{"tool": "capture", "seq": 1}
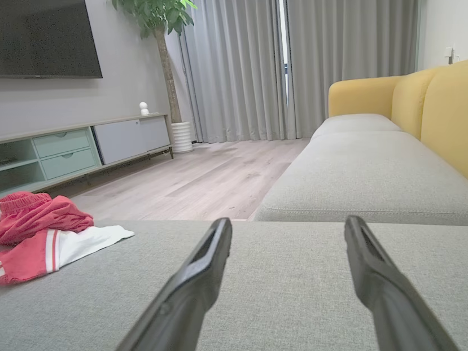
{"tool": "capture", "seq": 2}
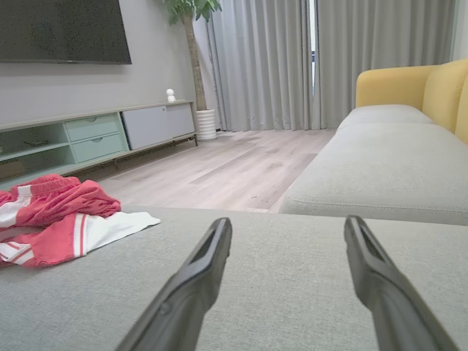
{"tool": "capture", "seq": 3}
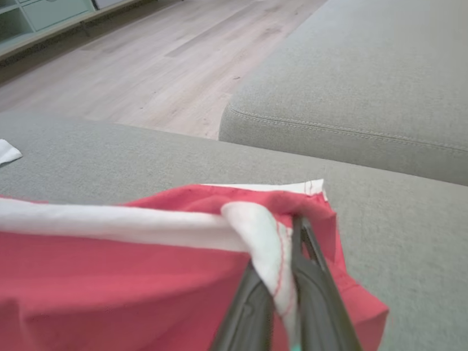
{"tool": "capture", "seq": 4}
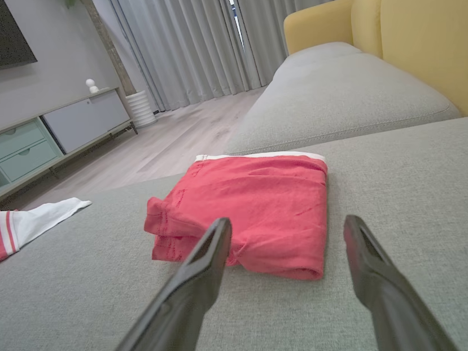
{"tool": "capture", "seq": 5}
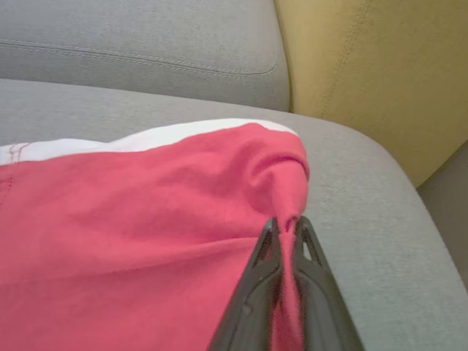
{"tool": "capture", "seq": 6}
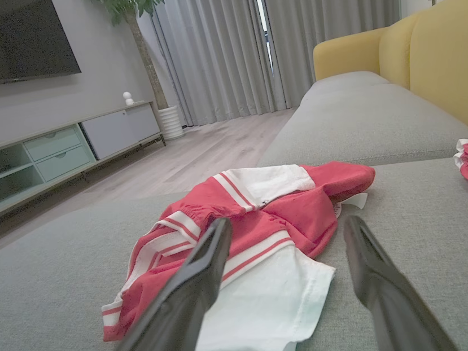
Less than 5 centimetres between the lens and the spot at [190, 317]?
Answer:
no
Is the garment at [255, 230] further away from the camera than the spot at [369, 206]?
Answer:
no
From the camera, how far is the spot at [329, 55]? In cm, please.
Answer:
260 centimetres
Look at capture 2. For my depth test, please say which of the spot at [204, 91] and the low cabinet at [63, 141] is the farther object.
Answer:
the spot at [204, 91]
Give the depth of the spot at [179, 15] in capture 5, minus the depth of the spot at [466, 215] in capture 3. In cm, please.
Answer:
24 centimetres
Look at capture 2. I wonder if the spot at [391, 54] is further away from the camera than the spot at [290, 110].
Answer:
no
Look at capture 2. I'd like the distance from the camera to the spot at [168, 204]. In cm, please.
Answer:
170 centimetres
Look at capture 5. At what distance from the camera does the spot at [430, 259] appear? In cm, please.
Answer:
21 centimetres
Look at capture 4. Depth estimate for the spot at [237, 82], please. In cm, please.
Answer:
380 centimetres
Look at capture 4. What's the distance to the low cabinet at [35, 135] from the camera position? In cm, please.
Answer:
224 centimetres
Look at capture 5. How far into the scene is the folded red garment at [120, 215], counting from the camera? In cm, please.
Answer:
16 centimetres
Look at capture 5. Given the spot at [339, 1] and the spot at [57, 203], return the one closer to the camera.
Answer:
the spot at [57, 203]
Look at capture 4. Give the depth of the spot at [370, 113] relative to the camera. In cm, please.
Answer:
57 centimetres
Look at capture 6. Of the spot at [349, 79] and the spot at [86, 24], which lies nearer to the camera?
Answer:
the spot at [349, 79]
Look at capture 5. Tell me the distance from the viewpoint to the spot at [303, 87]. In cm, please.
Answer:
44 centimetres
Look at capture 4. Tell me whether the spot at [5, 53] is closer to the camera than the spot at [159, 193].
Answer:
no
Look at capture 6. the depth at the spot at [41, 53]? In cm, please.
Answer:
253 centimetres
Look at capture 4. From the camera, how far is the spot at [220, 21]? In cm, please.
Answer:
355 centimetres
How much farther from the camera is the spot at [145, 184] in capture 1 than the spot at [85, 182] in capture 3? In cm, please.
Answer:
210 centimetres
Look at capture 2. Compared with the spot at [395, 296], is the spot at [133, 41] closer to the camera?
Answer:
no
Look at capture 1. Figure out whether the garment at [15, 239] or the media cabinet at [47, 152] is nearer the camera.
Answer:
the garment
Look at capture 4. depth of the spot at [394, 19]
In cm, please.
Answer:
107 centimetres
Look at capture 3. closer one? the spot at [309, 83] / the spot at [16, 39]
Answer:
the spot at [309, 83]
